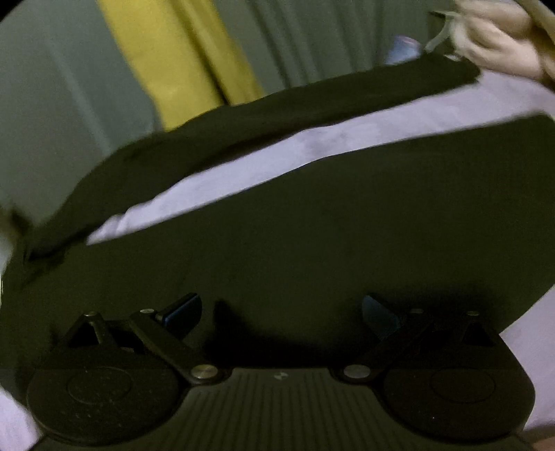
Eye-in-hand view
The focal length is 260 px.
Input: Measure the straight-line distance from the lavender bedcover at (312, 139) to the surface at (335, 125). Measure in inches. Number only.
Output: 1.2
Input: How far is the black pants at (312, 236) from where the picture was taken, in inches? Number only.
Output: 6.3
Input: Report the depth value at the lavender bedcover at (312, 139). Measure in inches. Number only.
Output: 8.4
